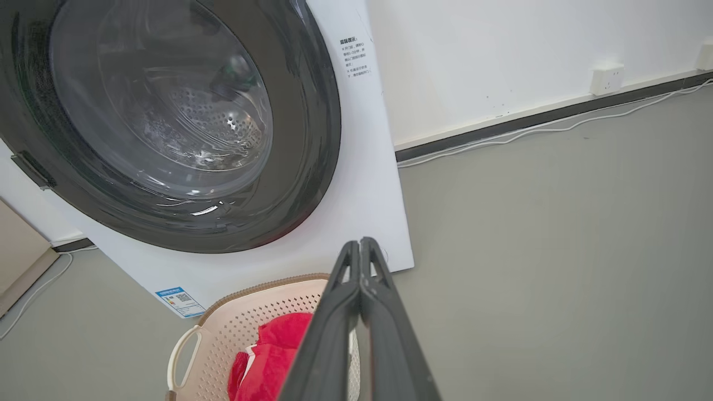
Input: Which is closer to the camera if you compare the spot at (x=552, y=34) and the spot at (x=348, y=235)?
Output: spot at (x=348, y=235)
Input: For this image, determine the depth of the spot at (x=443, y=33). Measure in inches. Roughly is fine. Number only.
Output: 39
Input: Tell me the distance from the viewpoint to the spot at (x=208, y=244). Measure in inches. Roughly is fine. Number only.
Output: 21
